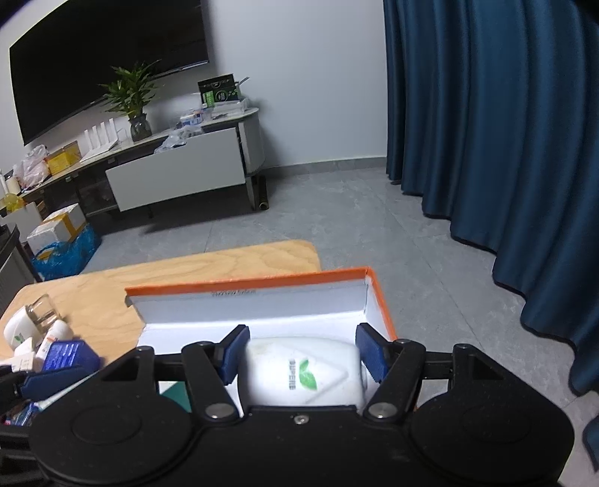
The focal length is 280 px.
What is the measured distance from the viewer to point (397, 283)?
0.805 metres

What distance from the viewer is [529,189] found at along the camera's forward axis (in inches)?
21.19

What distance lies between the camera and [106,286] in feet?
1.012

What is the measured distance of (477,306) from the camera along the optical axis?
2.247 feet

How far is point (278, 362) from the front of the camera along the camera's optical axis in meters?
0.105

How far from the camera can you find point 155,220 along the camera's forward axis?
1328 mm

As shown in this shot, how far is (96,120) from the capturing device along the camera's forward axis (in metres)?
1.102

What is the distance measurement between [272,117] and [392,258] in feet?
3.250

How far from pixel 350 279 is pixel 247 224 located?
100.4 cm

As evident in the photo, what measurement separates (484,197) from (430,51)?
0.645 meters

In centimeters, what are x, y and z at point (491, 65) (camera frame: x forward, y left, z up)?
(50.5, -55.0, 58.3)

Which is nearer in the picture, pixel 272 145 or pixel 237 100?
pixel 237 100

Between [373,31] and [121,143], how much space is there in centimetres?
144.3

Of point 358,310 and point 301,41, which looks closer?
point 358,310

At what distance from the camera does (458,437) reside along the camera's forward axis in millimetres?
43

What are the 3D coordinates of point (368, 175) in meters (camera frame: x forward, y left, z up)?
(1.489, -0.374, 0.513)

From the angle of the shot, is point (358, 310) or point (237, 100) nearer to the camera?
point (358, 310)
